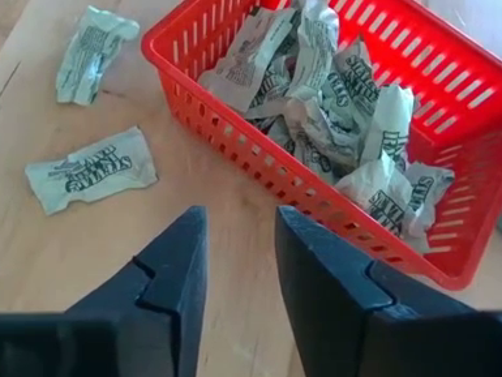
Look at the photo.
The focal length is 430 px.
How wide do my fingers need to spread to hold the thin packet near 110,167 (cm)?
Something like 2.4 centimeters.
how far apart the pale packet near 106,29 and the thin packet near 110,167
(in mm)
Roughly 74 millimeters in a straight line.
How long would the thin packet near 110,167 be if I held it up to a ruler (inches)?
Approximately 2.1 inches.
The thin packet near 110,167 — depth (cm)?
The depth is 19.4 centimeters.
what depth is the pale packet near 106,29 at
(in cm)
21.7 centimeters, roughly.
